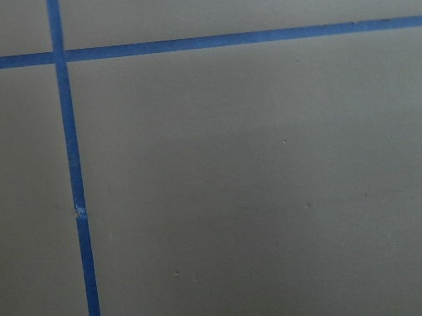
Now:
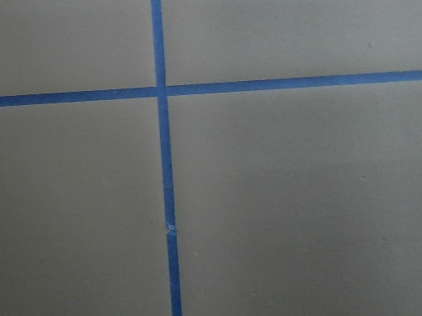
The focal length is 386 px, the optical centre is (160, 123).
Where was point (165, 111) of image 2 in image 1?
[65, 79]
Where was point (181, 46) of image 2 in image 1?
[79, 4]
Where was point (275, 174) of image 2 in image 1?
[193, 144]
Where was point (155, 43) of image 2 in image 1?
[48, 0]
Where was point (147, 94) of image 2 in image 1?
[42, 61]
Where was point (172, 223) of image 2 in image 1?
[82, 206]
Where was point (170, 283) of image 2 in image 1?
[83, 271]
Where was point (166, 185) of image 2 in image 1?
[72, 164]
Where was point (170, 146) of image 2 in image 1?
[73, 119]
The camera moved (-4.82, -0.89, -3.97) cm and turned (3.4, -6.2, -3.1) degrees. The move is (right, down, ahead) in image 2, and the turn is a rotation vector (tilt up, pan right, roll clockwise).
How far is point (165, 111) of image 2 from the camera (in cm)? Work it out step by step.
Match in image 1: (65, 79)
Lens distortion: small
Without the rotation = (65, 79) rotated by (-3.4, 6.2, 3.1) degrees = (111, 99)
Disparity in x = 111 − 165 = -54 px
Pixels from centre = 111 − 160 = -49 px
Depth = (focal length × move right − pixels from centre × move ahead) ÷ disparity = (386 × (-4.82) − (-49) × (-3.97)) ÷ (-54) = (-1860.52 − 194.53) ÷ (-54) = -2055.05 ÷ (-54) = 38.1 cm
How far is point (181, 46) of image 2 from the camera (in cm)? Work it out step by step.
Match in image 1: (79, 4)
Lens distortion: small
Without the rotation = (79, 4) rotated by (-3.4, 6.2, 3.1) degrees = (128, 27)
Disparity in x = 128 − 181 = -53 px
Pixels from centre = 128 − 160 = -32 px
Depth = (focal length × move right − pixels from centre × move ahead) ÷ disparity = (386 × (-4.82) − (-32) × (-3.97)) ÷ (-53) = (-1860.52 − 127.04) ÷ (-53) = -1987.56 ÷ (-53) = 37.5 cm
